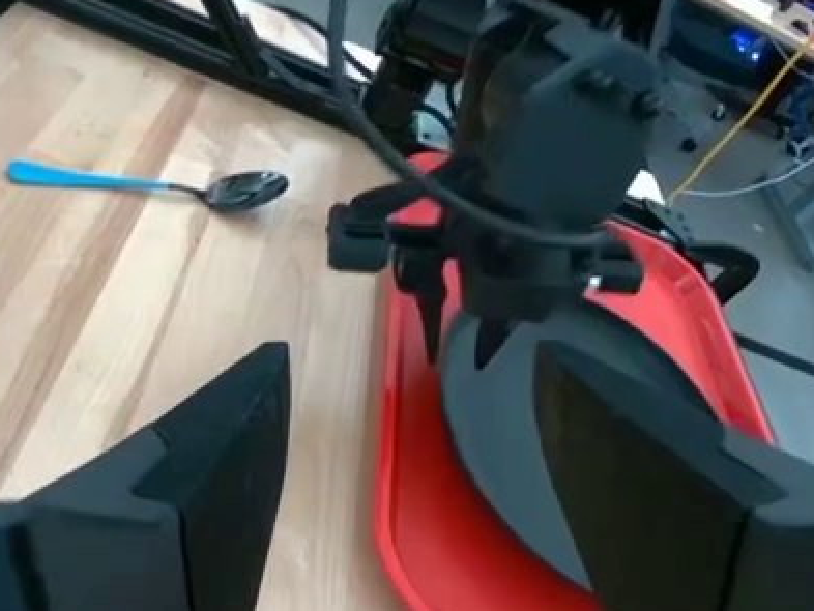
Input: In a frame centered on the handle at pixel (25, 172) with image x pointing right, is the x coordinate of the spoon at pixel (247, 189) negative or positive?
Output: positive
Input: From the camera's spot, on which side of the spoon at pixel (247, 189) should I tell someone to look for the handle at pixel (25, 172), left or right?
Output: left
